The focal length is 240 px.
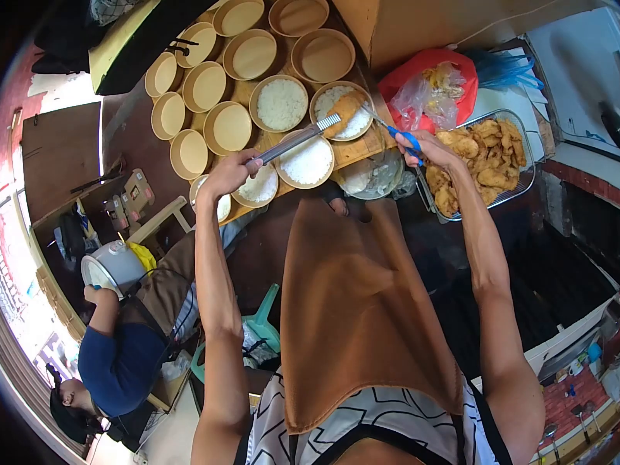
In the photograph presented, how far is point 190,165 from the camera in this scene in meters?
0.646

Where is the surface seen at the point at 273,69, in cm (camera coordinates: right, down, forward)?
(-10.4, -41.0, 49.4)

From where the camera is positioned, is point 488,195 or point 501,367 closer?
point 501,367

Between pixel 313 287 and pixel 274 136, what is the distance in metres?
0.396

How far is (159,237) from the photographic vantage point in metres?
1.626

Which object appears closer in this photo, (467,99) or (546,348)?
(467,99)

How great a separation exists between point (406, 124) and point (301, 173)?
0.296 metres

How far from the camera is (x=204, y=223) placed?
376mm

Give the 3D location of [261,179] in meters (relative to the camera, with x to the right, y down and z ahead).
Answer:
(-0.132, -0.140, 0.617)

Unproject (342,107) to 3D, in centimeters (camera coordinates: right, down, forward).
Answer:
(6.7, -28.0, 47.7)

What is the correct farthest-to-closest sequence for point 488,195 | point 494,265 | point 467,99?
point 488,195 > point 467,99 > point 494,265

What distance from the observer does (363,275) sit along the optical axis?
51.0cm

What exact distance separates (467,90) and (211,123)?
707 millimetres

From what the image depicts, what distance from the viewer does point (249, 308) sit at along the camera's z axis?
1851 millimetres

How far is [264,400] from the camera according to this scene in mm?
240

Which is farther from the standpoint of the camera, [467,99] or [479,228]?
[467,99]

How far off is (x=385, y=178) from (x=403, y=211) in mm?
624

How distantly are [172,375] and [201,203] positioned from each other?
5.708ft

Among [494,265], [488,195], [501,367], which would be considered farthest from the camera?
[488,195]

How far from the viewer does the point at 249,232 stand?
5.004ft

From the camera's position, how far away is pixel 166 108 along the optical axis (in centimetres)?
55.7

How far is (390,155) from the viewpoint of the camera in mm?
859

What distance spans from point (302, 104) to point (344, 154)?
0.167 metres
